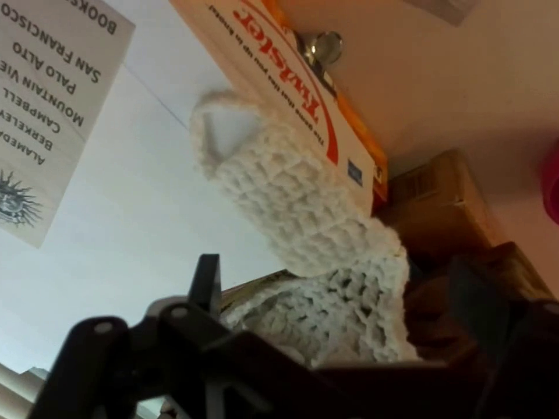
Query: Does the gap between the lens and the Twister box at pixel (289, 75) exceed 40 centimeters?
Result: no
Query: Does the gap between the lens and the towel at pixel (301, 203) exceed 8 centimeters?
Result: yes
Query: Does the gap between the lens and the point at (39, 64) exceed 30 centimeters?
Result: no
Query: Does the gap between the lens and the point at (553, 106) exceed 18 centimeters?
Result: yes
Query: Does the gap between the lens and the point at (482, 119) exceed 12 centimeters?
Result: yes
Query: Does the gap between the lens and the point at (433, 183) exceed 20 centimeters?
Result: yes
